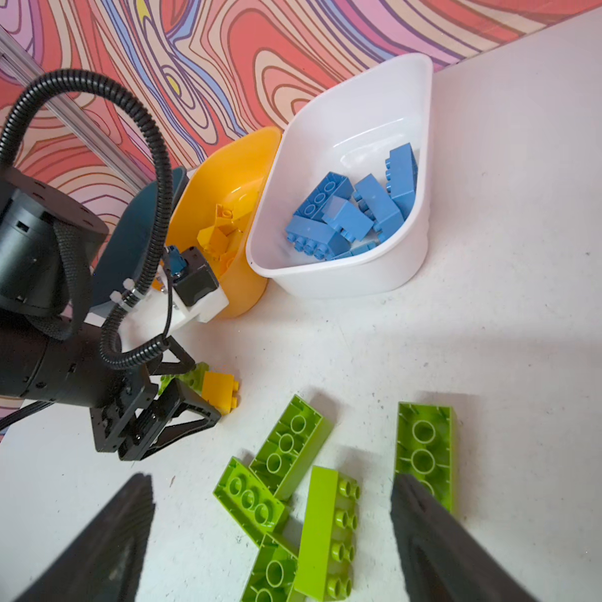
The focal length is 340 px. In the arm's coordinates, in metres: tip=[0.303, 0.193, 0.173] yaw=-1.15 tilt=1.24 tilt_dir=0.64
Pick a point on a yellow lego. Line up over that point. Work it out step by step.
Yellow lego: at (220, 385)
Going straight down, the gripper lands at: (414, 549)
Offset right in the picture ≈ -0.138 m
Offset up in the picture ≈ 0.129 m
Picture right, in the arm's axes = (cos(yaw), sin(yaw)) = (cos(-1.15), sin(-1.15)) = (0.408, -0.913)
Picture up, in the arm's axes = (-sin(yaw), cos(yaw)) = (0.913, 0.408)
Move = offset right × picture right + offset up × picture up = -0.138 × (0.408, -0.913) + 0.129 × (0.913, 0.408) = (0.061, 0.179) m
Goal = tip + move = (0.303, 0.193) + (0.061, 0.179) = (0.364, 0.372) m
Distance to move = √(0.061² + 0.179²) = 0.189 m
Lined up before the move (within 0.02 m)? 0.189 ≥ 0.02, so no
